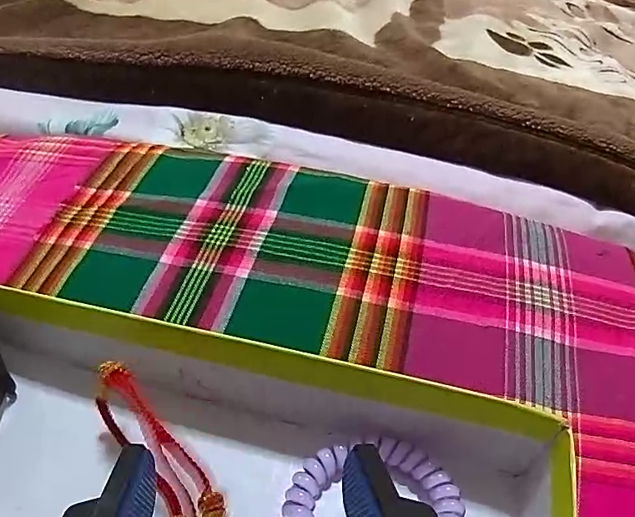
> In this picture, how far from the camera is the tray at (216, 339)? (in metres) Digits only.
0.146
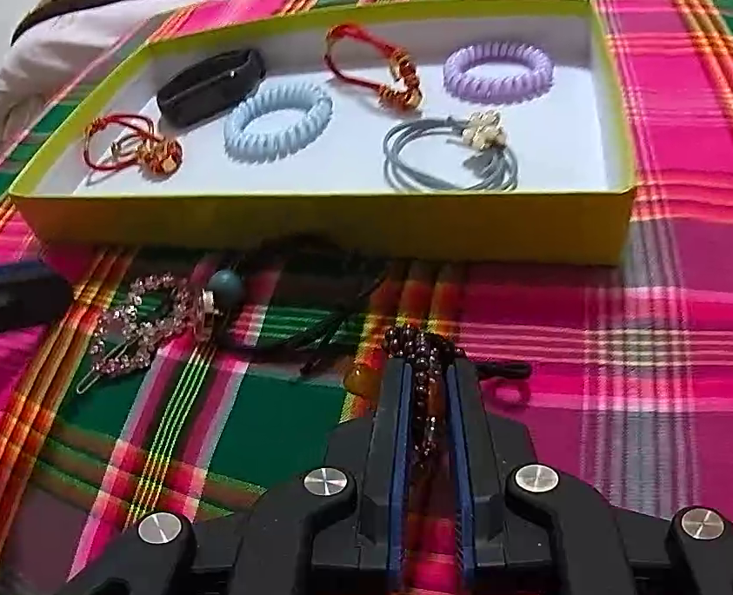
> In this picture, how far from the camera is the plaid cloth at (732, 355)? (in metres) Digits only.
0.134
